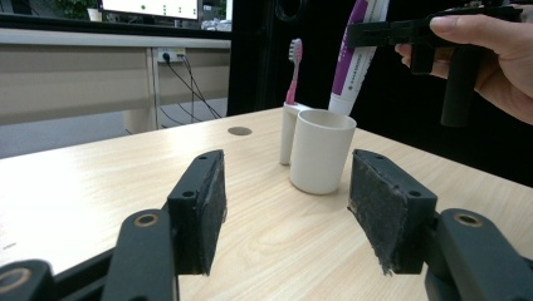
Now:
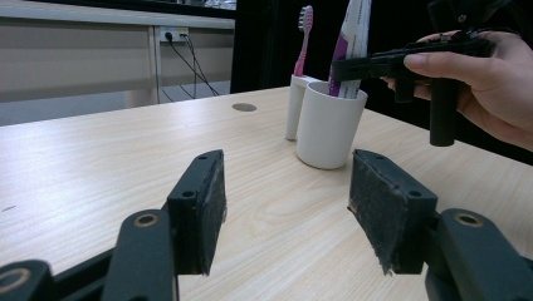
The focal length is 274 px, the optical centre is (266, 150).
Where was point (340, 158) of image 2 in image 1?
[332, 183]
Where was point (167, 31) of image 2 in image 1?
[165, 52]
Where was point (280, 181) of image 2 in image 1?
[274, 208]
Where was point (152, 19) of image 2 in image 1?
[150, 41]
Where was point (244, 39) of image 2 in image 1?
[240, 58]
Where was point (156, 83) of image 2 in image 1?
[154, 103]
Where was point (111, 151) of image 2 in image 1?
[109, 182]
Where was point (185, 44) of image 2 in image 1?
[182, 64]
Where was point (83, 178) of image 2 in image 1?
[82, 212]
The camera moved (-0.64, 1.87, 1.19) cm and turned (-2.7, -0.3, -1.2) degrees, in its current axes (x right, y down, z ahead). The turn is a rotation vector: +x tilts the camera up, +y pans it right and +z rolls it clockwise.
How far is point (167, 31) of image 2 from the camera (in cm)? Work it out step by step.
Same point in image 1: (165, 52)
Lens distortion: small
With the camera's turn undone = (165, 52) rotated by (2.7, 0.3, 1.2) degrees = (167, 35)
Disparity in y = 35 − 31 = 4 px, too small to triangulate
Depth ≈ 146.1 cm
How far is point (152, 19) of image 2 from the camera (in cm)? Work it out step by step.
Same point in image 1: (150, 41)
Lens distortion: small
With the camera's turn undone = (150, 41) rotated by (2.7, 0.3, 1.2) degrees = (152, 24)
Disparity in y = 24 − 19 = 5 px, too small to triangulate
Depth ≈ 137.7 cm
